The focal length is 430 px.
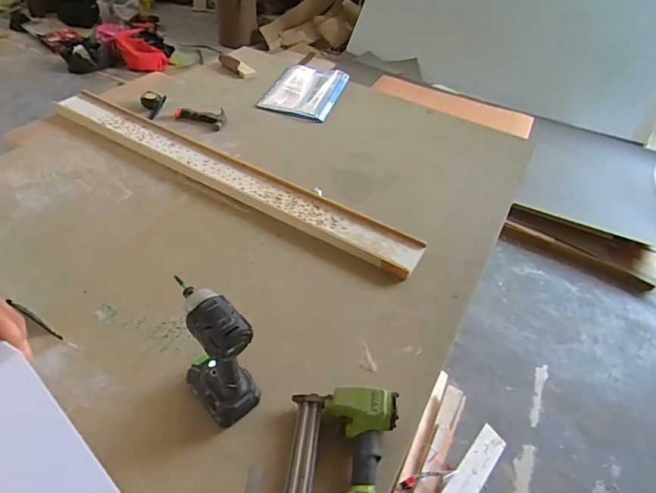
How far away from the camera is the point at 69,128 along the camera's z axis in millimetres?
1196

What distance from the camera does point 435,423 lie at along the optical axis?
144.8 cm

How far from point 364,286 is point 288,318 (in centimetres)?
17.7

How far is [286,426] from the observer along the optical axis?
0.713m

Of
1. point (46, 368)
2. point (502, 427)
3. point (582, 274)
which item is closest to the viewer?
point (46, 368)

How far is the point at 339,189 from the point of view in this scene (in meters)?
1.168

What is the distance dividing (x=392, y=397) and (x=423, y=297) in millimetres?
281

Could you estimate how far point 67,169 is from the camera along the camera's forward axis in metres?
1.084

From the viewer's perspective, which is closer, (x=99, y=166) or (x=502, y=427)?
(x=99, y=166)

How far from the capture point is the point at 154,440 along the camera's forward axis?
684 mm

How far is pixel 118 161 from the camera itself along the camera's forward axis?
3.697 ft

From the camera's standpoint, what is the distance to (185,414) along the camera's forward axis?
28.00 inches

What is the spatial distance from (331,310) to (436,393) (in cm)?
86.8

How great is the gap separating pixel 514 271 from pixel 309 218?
1.381 meters

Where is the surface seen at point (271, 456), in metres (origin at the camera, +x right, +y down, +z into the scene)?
(-0.089, 0.331, 0.678)

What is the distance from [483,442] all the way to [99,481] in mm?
1300

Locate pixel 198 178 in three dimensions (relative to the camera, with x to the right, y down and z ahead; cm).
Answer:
(-33.5, -17.6, 111.2)

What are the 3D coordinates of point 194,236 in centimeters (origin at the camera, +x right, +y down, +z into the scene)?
(-30.8, -2.4, 98.8)

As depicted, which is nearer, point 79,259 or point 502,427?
point 79,259

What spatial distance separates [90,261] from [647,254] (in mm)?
2375

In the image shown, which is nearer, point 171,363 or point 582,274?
point 171,363

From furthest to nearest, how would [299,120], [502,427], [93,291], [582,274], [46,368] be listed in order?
1. [582,274]
2. [502,427]
3. [299,120]
4. [93,291]
5. [46,368]

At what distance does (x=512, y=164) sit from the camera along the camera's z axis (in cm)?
126.2
